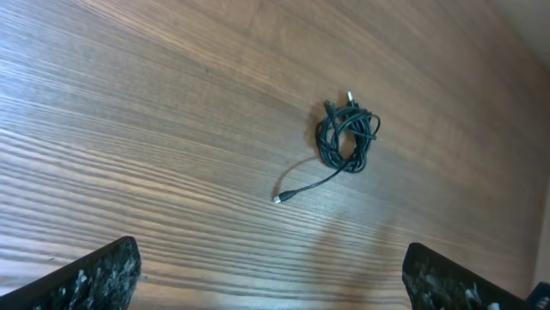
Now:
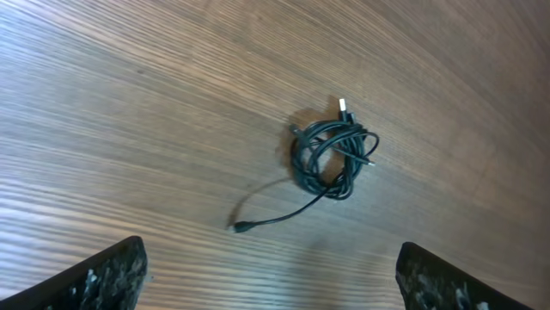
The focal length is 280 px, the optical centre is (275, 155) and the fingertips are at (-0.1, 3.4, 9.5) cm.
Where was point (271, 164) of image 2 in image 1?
[302, 144]
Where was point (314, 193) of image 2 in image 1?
[336, 167]
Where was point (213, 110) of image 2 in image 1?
[258, 101]
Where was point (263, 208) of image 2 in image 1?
[298, 182]
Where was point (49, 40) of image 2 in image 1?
[146, 47]
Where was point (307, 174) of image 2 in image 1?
[331, 149]
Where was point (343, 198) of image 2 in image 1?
[358, 171]
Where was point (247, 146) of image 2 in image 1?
[284, 130]
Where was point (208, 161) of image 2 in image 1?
[256, 141]
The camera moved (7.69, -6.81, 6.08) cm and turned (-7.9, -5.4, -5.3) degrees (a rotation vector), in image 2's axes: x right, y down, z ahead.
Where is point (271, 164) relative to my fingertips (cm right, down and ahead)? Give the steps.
Match in image 1: (302, 144)
Lens distortion: small
Without the rotation = (302, 144) rotated by (7.9, 5.4, 5.3) degrees = (332, 108)
Shift in x = 332 - 271 = 61 px
Pixels from centre = 332 - 275 = 57 px
Depth = (focal length · move right - pixels from centre · move ahead) / shift = (280 · 7.69 - 57 · 6.08) / 61 = (2153.2 - 346.56) / 61 = 1806.64 / 61 = 29.6 cm
Right of the camera = (x - centre x) · depth / focal length = (271 - 275) · 29.6 / 280 = -0.4 cm
Down from the camera = (y - centre y) · depth / focal length = (164 - 155) · 29.6 / 280 = 1.0 cm
Offset = (right, down, depth) - fingertips = (-0.4, 1.0, 29.6) - (-0.1, 3.4, 9.5) = (-0.3, -2.4, 20.1) cm
Between the fingers? no
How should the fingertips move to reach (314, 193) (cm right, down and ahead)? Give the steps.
Match in image 1: (336, 167)
Lens distortion: small
Without the rotation = (336, 167) rotated by (7.9, 5.4, 5.3) degrees = (365, 135)
Shift in y = 135 - 193 = -58 px
Pixels from centre = 135 - 155 = -20 px
Depth = (focal length · move down - pixels from centre · move ahead) / shift = (280 · (-6.81) - (-20) · 6.08) / (-58) = (-1906.8 - (-121.6)) / (-58) = -1785.2 / (-58) = 30.8 cm
Right of the camera = (x - centre x) · depth / focal length = (314 - 275) · 30.8 / 280 = 4.3 cm
Down from the camera = (y - centre y) · depth / focal length = (193 - 155) · 30.8 / 280 = 4.2 cm
Offset = (right, down, depth) - fingertips = (4.3, 4.2, 30.8) - (-0.1, 3.4, 9.5) = (4.4, 0.8, 21.3) cm
Between the fingers? no
